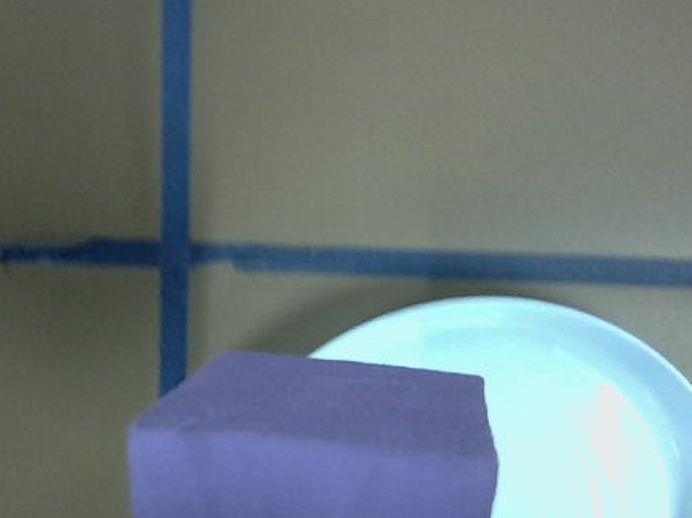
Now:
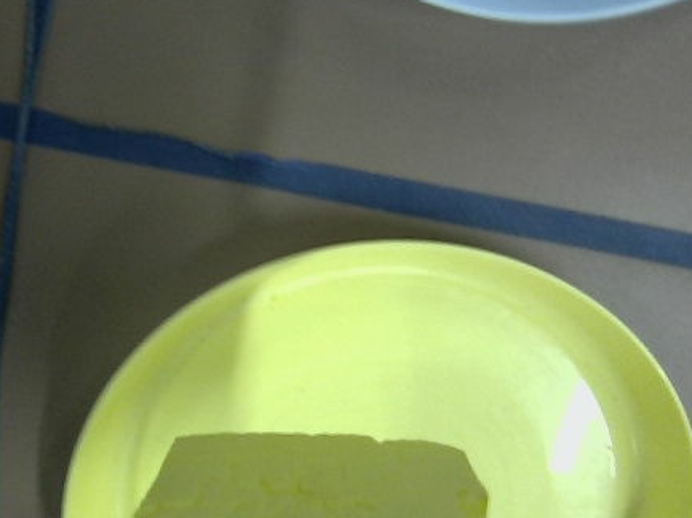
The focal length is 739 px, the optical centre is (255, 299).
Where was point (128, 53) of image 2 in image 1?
out of view
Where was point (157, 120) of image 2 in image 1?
out of view
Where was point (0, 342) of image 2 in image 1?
out of view
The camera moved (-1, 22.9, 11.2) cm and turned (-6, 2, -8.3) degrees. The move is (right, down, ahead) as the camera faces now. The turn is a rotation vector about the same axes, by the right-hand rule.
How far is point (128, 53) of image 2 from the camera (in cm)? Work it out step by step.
Match in image 1: out of view, so can't triangulate
Depth ≈ 20.3 cm
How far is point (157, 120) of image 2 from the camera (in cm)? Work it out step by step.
Match in image 1: out of view, so can't triangulate
Depth ≈ 20.8 cm
